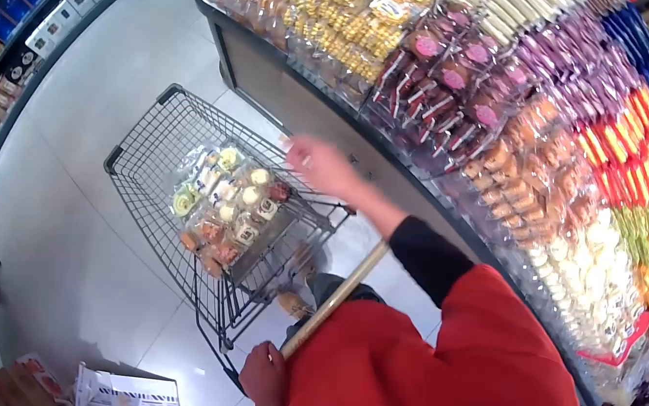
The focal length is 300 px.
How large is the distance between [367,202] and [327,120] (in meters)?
0.693

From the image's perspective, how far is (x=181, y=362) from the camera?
137.5cm

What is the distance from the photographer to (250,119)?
1591mm

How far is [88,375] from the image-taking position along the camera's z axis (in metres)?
1.144

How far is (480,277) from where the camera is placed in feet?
1.110

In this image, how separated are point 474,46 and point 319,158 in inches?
17.15

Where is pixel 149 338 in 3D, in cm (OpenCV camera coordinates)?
(-102.2, 74.1, 138.7)

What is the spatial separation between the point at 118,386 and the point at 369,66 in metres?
1.977

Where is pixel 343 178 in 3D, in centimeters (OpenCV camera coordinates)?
(3.0, -4.0, 48.7)

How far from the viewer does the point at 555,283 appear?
0.673 m

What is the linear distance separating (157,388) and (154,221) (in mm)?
1194

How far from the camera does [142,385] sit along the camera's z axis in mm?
1271

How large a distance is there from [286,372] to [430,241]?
1.198 feet

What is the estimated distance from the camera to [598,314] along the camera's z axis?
23.44 inches

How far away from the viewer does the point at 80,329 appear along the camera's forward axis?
137.1 centimetres

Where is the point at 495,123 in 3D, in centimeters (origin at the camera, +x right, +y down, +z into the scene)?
(33.6, -17.0, 51.7)

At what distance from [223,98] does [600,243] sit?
5.967 feet

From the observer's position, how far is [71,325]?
54.90 inches
